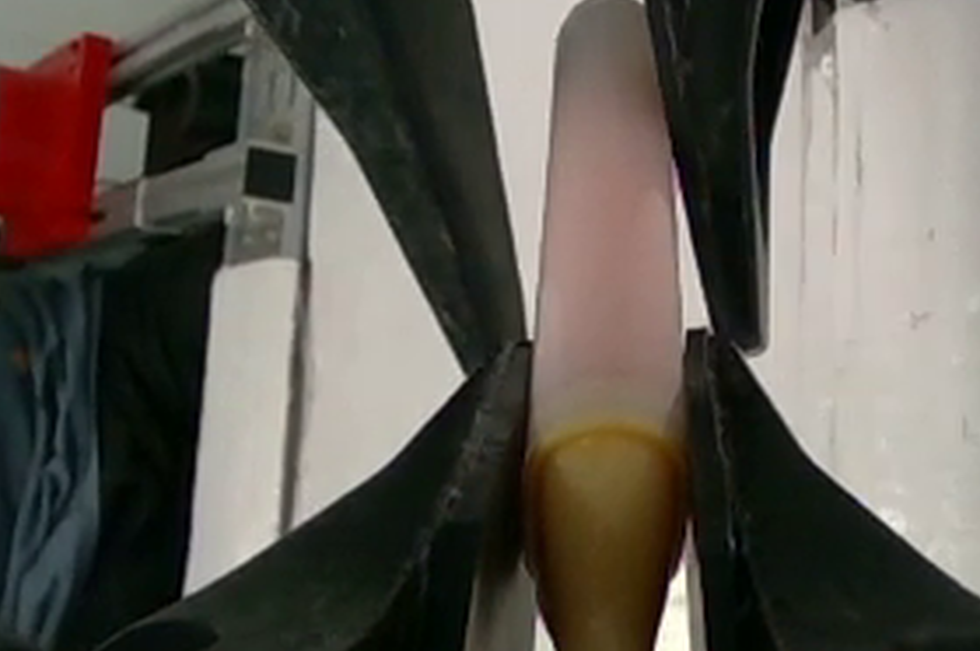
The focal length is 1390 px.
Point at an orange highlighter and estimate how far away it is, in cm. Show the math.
Pixel: (607, 467)
Edge pixels: (533, 404), (677, 404)
Apparent span = 677 - 533 = 144 px
True span ≈ 1.3 cm
Depth = focal length * true span / apparent span = 1390 * 1.3 / 144 = 12.5 cm
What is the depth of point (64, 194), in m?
0.909
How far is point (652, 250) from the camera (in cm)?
14.0
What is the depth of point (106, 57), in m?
0.910
